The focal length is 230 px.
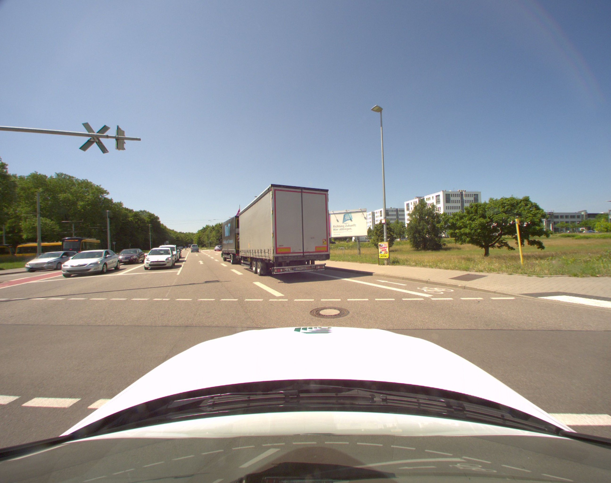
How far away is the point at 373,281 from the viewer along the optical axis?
8.55m

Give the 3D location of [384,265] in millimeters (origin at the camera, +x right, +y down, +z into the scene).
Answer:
(4049, 1373, 12410)

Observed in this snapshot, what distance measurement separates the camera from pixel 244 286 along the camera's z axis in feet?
28.0

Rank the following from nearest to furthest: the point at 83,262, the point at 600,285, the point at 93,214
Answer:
the point at 600,285, the point at 83,262, the point at 93,214

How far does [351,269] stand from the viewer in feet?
39.2

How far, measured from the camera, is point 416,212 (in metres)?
59.3

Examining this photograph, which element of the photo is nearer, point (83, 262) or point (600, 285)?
point (600, 285)

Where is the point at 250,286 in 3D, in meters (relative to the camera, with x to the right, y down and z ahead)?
(-2.21, 1.69, 8.51)

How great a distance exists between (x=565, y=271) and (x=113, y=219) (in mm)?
96477

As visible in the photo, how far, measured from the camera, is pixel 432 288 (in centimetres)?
687

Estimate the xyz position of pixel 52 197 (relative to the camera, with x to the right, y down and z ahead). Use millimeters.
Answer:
(-67648, -10999, 60068)

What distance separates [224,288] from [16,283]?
12435 millimetres

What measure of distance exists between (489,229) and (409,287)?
21749 millimetres

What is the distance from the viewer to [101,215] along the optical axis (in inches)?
2758

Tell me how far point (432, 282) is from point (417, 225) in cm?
5525

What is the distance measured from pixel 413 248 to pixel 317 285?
58283 millimetres

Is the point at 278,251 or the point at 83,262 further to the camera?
the point at 83,262

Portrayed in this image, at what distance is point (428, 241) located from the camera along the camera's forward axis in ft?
193

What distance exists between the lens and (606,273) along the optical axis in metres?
7.03

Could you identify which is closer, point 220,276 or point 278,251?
point 278,251

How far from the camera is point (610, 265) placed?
7.35 m

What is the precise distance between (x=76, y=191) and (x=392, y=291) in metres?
89.7

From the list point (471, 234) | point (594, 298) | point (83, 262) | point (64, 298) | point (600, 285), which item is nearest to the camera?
point (594, 298)
